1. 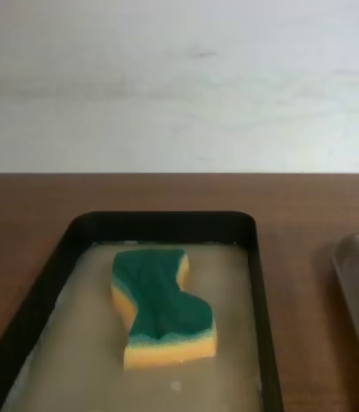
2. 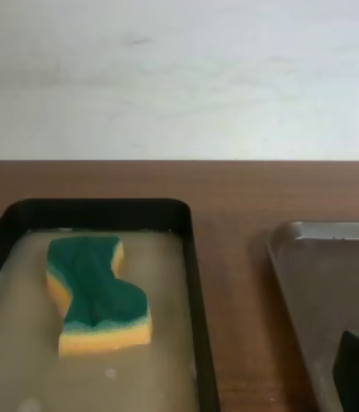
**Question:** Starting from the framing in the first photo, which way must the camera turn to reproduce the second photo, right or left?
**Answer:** right

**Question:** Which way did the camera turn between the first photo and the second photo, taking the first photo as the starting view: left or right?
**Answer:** right

